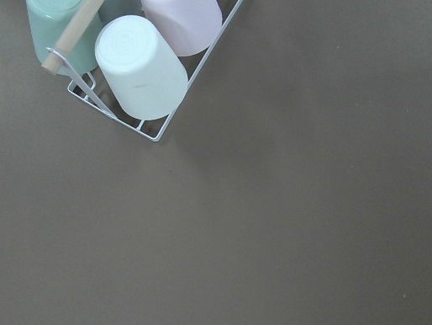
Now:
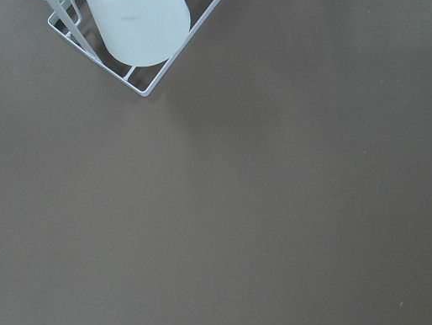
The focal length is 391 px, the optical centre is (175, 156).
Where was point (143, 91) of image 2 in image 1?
[154, 137]
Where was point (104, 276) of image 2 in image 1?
[139, 302]
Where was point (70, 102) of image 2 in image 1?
[93, 154]
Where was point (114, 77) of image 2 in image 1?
[128, 128]
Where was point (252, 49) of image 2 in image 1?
[242, 90]
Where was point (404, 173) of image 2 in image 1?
[389, 180]
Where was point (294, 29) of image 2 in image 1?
[276, 70]
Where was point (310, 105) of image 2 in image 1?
[299, 132]
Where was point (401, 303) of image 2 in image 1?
[404, 296]
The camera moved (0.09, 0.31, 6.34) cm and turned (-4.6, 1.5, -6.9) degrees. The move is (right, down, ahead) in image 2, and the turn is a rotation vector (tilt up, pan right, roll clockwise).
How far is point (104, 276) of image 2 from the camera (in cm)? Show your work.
In image 1: (139, 302)
Lens distortion: small
With the camera's turn undone = (139, 302) rotated by (4.6, -1.5, 6.9) degrees = (115, 262)
Parallax in y = 262 - 276 = -14 px
Pixels from centre = 262 - 156 = 106 px
Depth = (focal length × move down - pixels from centre × move ahead) / parallax = (391 × 0.31 - 106 × 6.34) / (-14) = (121.21 - 672.04) / (-14) = -550.83 / (-14) = 39.3 cm
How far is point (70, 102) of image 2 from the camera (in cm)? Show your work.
In image 1: (93, 154)
Lens distortion: small
With the camera's turn undone = (93, 154) rotated by (4.6, -1.5, 6.9) degrees = (85, 112)
Parallax in x = 85 - 70 = 15 px
Pixels from centre = 85 - 175 = -90 px
Depth = (focal length × move right - pixels from centre × move ahead) / parallax = (391 × 0.09 - (-90) × 6.34) / 15 = (35.19 - (-570.6)) / 15 = 605.79 / 15 = 40.4 cm
